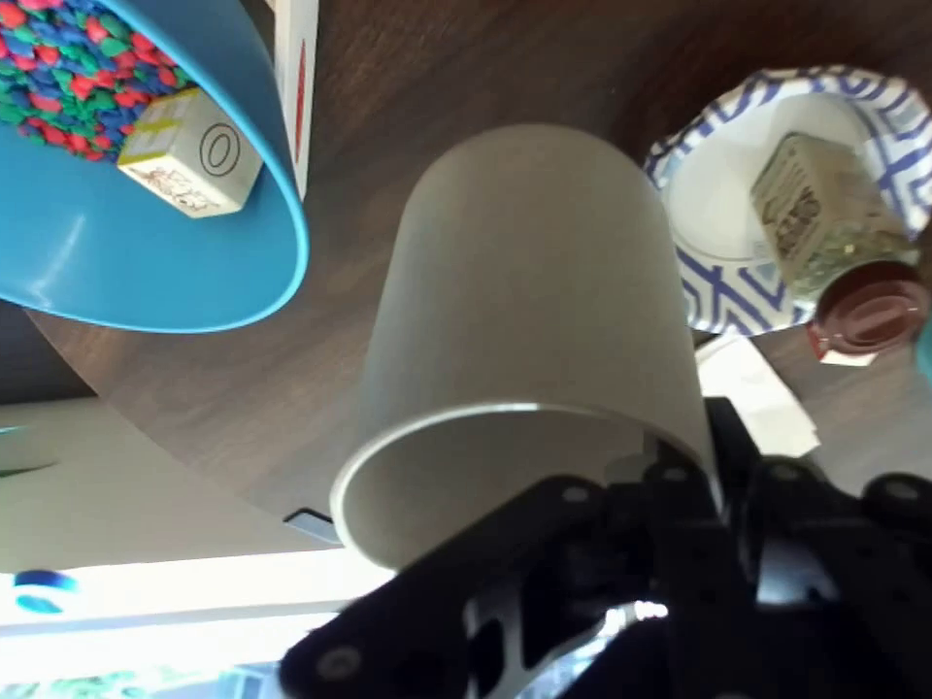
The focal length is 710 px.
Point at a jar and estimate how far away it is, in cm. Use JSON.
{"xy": [827, 223], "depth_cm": 30.0}
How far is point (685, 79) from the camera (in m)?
0.324
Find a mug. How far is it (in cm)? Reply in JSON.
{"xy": [531, 282], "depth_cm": 14.9}
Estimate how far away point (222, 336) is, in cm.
42.3
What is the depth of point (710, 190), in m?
0.363
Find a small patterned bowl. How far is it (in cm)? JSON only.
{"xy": [715, 282], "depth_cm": 39.0}
